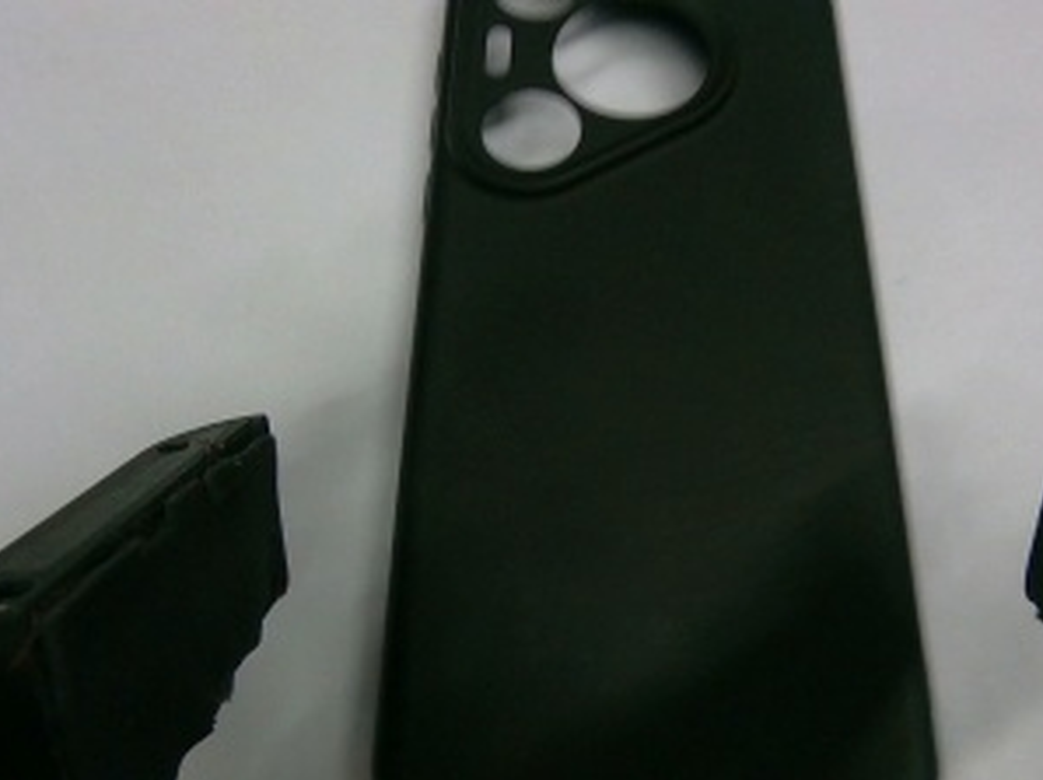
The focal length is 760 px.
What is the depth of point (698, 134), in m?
0.142
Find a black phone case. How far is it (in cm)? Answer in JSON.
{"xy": [652, 662], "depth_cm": 11.1}
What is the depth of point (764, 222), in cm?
13.5
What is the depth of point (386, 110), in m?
0.155
